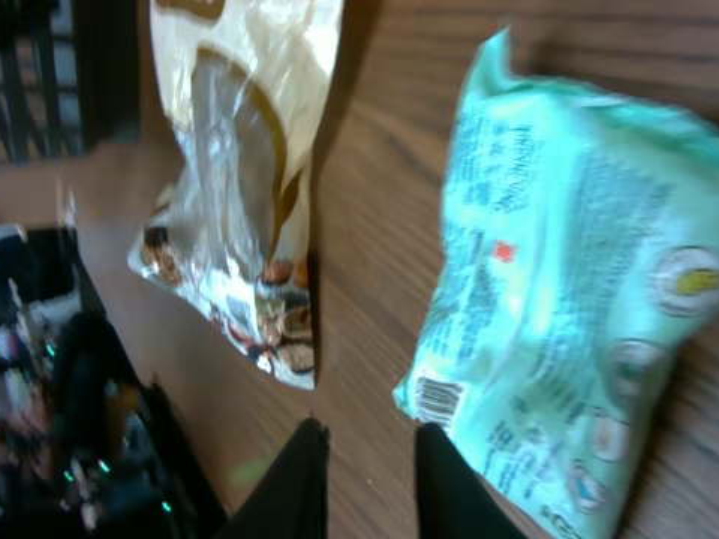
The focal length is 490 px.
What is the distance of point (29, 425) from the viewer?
5.698 ft

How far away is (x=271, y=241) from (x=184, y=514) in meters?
0.318

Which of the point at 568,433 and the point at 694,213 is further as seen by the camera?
the point at 568,433

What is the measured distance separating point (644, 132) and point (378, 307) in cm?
13.0

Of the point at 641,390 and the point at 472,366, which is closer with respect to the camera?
the point at 641,390

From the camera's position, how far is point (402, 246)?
7.21 inches

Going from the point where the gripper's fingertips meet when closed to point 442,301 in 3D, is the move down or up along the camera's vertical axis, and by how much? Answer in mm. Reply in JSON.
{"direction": "up", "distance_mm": 25}

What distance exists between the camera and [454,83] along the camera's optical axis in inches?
5.95

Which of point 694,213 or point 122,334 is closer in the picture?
point 694,213

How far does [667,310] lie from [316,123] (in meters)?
0.142

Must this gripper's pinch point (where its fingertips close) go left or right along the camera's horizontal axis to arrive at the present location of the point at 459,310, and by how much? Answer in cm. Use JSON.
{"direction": "right", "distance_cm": 2.2}

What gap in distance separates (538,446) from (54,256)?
3.300 meters

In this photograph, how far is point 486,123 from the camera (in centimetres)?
11.3

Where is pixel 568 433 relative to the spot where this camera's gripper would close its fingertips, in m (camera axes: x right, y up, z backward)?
(0.044, -0.004, -0.016)

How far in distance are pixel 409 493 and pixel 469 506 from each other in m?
0.157

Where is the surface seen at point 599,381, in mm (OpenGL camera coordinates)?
(51, -24, -100)

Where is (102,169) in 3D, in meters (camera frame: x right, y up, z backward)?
(-0.296, 0.115, -0.575)

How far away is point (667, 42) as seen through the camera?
0.102 m

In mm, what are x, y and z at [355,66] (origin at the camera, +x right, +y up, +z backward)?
(-1, 79, -188)

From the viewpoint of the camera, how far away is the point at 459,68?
14.9 cm

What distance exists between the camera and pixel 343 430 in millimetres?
239

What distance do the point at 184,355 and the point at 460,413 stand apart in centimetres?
34.6

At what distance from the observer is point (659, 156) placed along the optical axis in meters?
0.083

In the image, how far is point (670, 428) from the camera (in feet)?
0.376

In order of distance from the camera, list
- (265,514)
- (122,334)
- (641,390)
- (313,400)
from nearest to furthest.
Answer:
1. (265,514)
2. (641,390)
3. (313,400)
4. (122,334)

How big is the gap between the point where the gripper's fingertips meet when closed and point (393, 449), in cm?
12.2

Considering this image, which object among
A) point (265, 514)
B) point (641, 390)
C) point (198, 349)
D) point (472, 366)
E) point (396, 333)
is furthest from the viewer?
point (198, 349)
